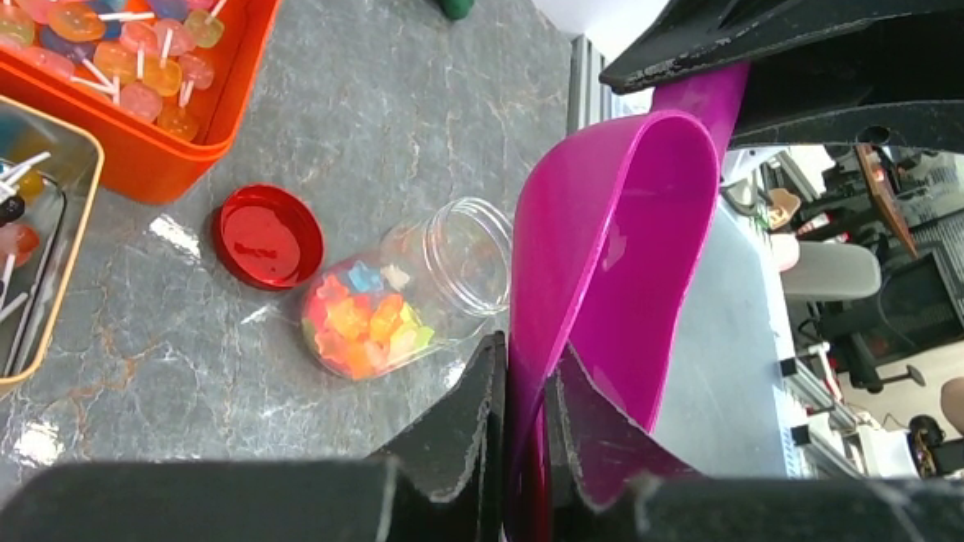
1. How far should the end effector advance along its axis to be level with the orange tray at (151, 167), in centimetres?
15.5
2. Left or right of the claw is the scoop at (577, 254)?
right
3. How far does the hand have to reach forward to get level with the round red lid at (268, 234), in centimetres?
18.1
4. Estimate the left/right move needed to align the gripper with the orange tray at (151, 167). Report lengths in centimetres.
18.4 to the left
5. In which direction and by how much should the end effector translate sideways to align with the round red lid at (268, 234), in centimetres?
15.7 to the left
